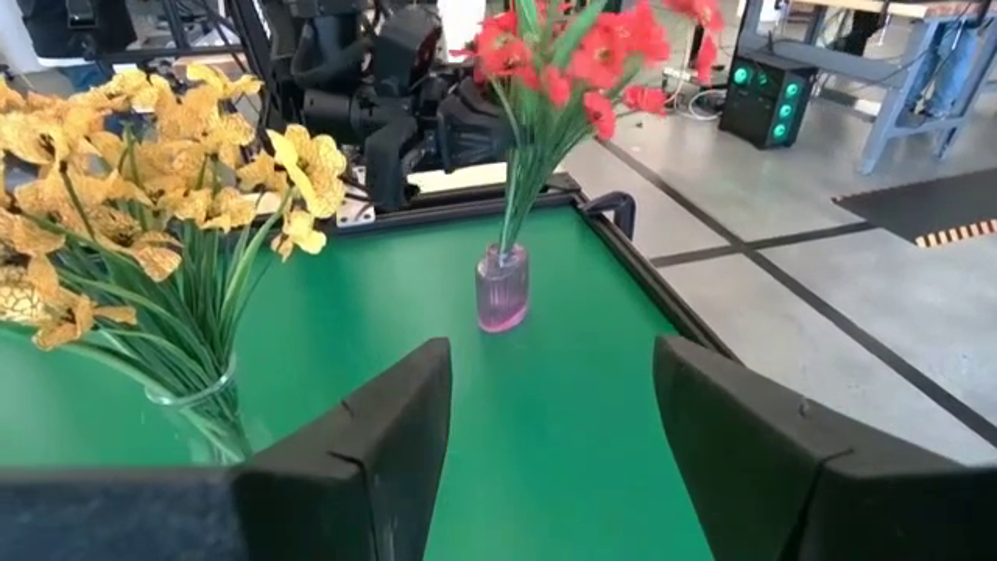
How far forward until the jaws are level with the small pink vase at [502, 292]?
364 mm
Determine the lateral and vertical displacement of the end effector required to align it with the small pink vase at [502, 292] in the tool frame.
left by 5 mm; down by 132 mm
